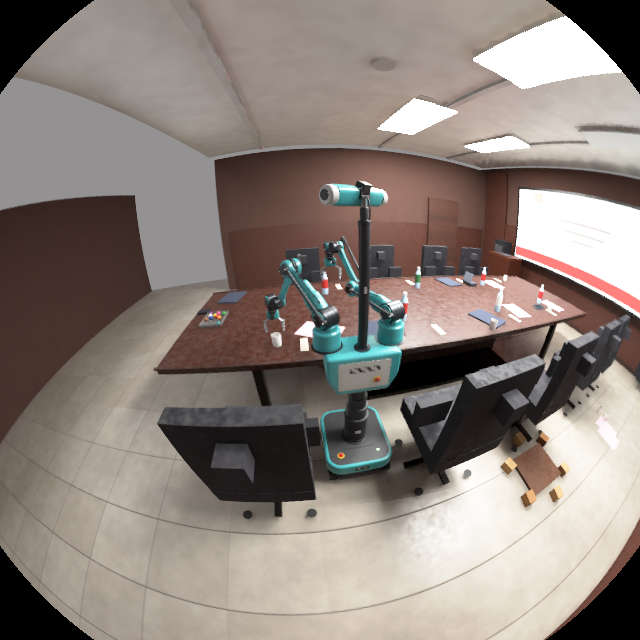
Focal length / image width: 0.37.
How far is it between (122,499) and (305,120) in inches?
211.63

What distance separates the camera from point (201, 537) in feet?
3.176

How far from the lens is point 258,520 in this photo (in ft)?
3.804

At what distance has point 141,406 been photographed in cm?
206.0

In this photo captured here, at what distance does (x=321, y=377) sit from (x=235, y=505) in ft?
5.306

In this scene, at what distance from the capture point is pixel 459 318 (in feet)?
6.684

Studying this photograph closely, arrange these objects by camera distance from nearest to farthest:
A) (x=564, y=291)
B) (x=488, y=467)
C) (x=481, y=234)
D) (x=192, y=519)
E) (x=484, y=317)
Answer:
(x=192, y=519) < (x=488, y=467) < (x=484, y=317) < (x=564, y=291) < (x=481, y=234)

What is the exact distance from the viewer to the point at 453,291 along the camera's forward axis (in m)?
2.714

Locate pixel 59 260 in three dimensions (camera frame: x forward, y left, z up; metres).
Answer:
(2.517, 5.227, 1.194)

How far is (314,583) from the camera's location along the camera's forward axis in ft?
2.476

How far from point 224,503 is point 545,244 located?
21.886ft

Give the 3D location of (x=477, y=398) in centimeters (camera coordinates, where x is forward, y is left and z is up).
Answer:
(77.5, -64.0, -31.9)

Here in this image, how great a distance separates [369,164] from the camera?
4.600m

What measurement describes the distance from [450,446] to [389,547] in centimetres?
83.0

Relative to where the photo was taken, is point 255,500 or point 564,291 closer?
point 255,500

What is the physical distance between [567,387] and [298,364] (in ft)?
6.949

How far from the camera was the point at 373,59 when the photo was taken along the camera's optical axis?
4.013 feet

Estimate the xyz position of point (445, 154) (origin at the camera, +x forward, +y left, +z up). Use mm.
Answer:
(4392, -3209, 4232)

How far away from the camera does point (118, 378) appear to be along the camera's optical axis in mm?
2463

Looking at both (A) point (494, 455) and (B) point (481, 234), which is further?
(B) point (481, 234)

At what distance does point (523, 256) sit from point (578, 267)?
1597mm

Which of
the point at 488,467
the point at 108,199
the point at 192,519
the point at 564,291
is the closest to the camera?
the point at 192,519

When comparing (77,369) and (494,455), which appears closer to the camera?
(494,455)
